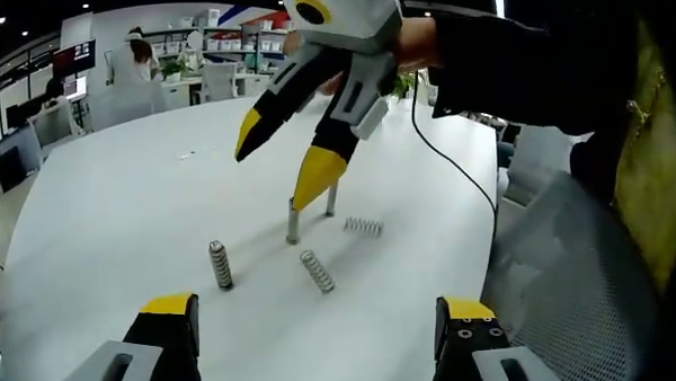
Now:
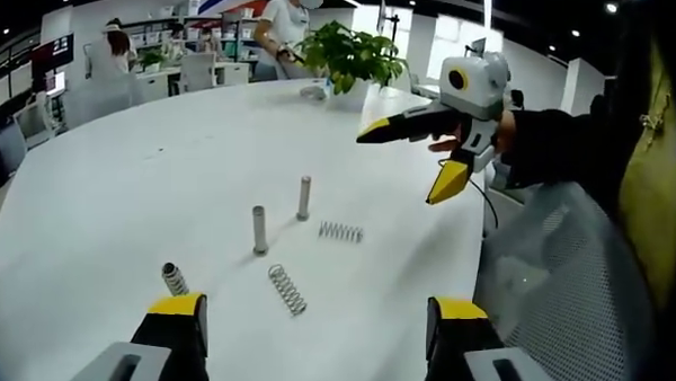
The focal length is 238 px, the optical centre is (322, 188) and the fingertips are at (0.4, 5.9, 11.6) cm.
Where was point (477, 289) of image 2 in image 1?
[485, 287]
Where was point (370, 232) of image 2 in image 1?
[390, 227]
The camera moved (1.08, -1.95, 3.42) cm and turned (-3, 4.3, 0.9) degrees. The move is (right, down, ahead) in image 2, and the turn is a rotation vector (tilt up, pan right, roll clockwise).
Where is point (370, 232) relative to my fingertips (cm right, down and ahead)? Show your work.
Match in image 1: (390, 227)
Lens distortion: small
Corrected for the turn = (390, 227) rotated by (3, -4.3, -0.9) degrees = (371, 213)
Parallax in y = 213 − 232 = -19 px
Pixels from centre = 213 − 188 = 25 px
Depth = (focal length × move down − pixels from centre × move ahead) ÷ parallax = (238 × (-1.95) − 25 × 3.42) ÷ (-19) = (-464.1 − 85.5) ÷ (-19) = -549.6 ÷ (-19) = 28.9 cm
Right of the camera ≈ 5.9 cm
Down from the camera ≈ 5.5 cm
Offset = (right, down, depth) − fingertips = (5.9, 5.5, 28.9) − (0.4, 5.9, 11.6) = (5.5, -0.4, 17.3) cm
Would closing now pinch that exact spot? no
